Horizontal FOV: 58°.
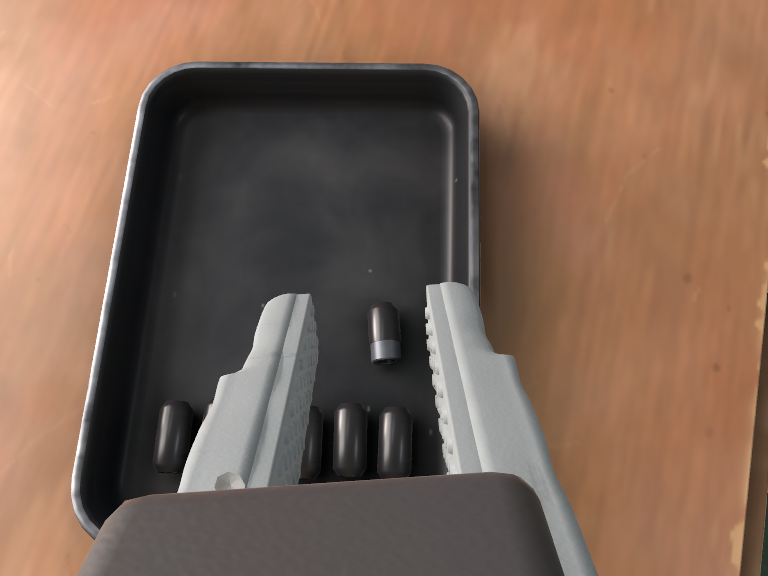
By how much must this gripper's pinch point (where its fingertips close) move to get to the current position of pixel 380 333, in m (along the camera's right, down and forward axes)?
(0.002, 0.012, 0.122)

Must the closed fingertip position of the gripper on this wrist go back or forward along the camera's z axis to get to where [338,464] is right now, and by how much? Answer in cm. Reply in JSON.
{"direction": "forward", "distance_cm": 10.6}

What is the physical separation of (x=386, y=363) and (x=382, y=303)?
0.026 m

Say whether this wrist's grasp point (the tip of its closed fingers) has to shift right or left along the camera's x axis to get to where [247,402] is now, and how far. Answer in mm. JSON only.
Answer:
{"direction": "left", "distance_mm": 21}

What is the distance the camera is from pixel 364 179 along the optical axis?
32.9 centimetres

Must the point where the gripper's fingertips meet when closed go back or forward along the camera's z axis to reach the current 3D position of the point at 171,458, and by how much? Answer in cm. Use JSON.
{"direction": "forward", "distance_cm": 10.9}

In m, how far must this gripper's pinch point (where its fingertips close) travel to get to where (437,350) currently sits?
0.037

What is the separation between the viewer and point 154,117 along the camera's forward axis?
326 mm

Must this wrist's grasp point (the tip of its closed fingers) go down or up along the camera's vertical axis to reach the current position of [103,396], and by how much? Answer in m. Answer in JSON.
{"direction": "down", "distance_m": 0.037}

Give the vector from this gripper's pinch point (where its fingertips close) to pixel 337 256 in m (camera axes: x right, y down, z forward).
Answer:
(-0.018, -0.022, 0.148)

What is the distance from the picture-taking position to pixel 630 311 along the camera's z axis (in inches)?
12.05

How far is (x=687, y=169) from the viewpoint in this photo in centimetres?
32.7

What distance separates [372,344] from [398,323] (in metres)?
0.015

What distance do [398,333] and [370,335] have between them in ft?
0.039

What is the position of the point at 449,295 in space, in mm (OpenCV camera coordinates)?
(15, 2, 156)

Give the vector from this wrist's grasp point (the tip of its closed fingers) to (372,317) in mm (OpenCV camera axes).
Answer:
(-2, 5, 126)

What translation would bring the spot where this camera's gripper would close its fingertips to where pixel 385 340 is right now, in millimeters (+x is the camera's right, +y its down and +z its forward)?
(4, 14, 121)

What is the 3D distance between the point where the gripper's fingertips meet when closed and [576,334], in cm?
16.2

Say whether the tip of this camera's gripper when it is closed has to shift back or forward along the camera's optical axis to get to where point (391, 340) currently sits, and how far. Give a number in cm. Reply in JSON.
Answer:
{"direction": "forward", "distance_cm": 12.2}

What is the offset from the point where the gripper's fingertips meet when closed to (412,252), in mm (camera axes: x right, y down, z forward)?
(16, -24, 147)
